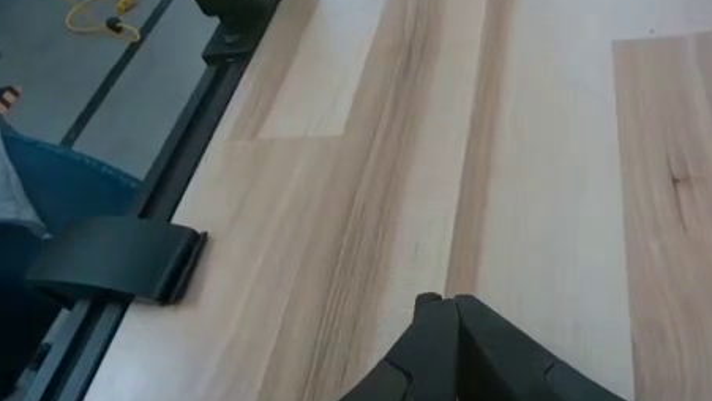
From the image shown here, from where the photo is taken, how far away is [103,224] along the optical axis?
0.172 metres

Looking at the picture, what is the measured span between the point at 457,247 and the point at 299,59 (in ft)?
0.377

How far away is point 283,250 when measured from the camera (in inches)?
6.03

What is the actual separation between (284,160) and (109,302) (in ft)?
0.230

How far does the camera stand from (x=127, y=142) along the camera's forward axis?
166.8 cm

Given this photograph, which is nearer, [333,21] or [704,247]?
[704,247]

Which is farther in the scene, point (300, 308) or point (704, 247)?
point (300, 308)

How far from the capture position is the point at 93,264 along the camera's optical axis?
16.2 centimetres

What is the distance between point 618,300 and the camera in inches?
4.39

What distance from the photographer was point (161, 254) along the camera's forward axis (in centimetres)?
15.9

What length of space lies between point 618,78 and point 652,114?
0.018m

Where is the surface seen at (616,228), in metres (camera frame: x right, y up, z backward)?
(0.065, -0.007, -0.123)

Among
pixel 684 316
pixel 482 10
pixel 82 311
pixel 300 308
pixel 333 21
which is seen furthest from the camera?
pixel 333 21

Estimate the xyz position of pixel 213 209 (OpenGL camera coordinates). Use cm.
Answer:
(-4.6, -0.3, -17.3)

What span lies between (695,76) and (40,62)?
8.337 ft

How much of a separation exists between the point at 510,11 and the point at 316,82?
77 millimetres

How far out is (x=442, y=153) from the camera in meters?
0.157

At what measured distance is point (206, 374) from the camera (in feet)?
0.444

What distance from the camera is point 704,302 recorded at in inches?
4.13

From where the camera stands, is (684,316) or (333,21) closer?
(684,316)

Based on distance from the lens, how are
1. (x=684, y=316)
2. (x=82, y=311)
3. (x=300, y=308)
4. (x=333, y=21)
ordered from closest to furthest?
(x=684, y=316), (x=300, y=308), (x=82, y=311), (x=333, y=21)

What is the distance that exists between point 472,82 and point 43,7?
2.937 m

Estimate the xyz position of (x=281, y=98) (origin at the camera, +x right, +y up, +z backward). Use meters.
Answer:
(-0.027, 0.038, -0.199)
